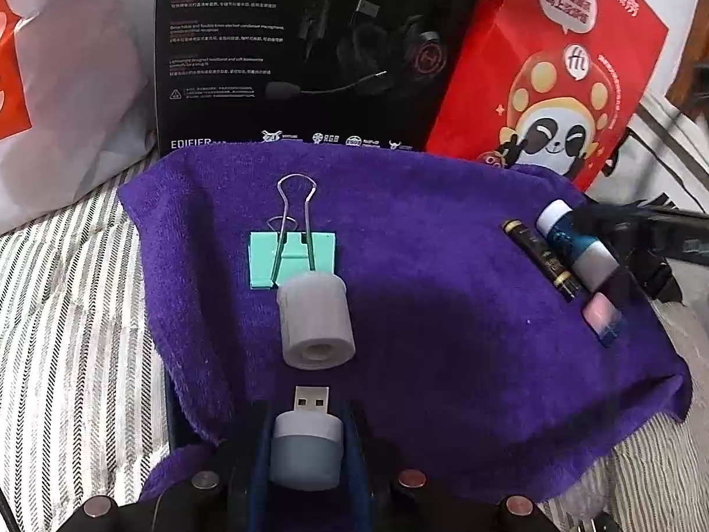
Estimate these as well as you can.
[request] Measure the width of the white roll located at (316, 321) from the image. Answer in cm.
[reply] about 2.7 centimetres
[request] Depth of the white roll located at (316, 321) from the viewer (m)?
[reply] about 0.134 metres
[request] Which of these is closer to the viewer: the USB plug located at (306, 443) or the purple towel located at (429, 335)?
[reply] the USB plug
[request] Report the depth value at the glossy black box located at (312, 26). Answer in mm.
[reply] about 166 millimetres
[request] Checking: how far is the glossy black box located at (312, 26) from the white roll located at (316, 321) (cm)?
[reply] about 18.4 centimetres
